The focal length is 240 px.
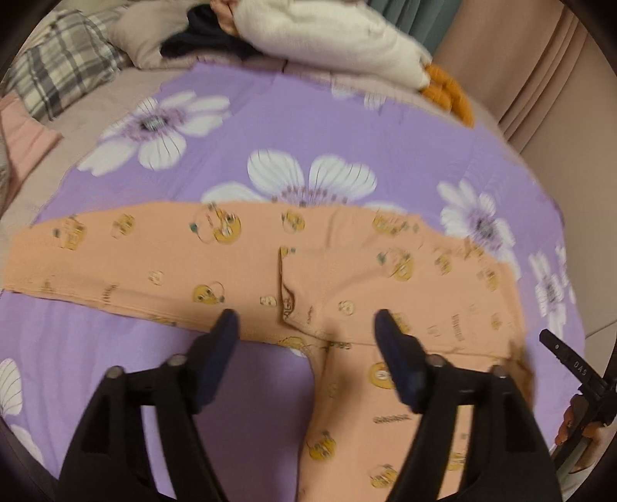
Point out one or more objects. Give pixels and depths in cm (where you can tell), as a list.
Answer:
- orange soft toy [447, 89]: 51.5 cm
- plaid pillow [58, 66]

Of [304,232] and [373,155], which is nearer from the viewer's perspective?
[304,232]

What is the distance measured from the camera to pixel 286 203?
0.24 m

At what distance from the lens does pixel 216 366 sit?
0.256 ft

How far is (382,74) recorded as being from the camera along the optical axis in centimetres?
42.9

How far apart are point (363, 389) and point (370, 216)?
183 mm

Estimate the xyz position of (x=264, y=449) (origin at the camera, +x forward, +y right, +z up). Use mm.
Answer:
(122, -32, -138)

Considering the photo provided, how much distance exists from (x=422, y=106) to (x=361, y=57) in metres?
0.18

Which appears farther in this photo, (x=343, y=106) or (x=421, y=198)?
(x=343, y=106)

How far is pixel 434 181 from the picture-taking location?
37.2 centimetres

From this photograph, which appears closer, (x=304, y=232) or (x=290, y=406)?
(x=290, y=406)

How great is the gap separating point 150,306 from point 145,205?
4.28 inches

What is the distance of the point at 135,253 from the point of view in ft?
0.55

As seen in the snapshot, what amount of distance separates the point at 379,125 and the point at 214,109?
0.32m

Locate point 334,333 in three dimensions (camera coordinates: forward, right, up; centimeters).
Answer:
(18.0, 2.0, -6.4)

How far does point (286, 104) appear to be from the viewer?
14.70 inches

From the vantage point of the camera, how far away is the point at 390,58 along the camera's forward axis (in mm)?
388

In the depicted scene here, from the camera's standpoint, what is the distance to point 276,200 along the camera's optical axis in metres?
0.24
